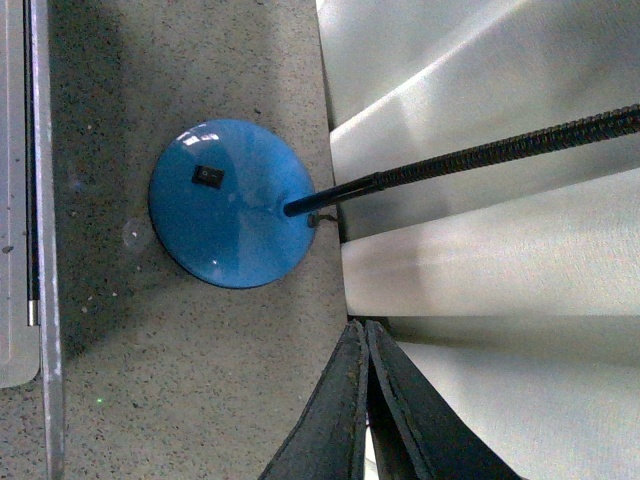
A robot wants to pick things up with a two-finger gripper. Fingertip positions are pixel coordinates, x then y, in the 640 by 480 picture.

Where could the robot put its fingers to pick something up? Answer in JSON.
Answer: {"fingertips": [[197, 203], [210, 159]]}

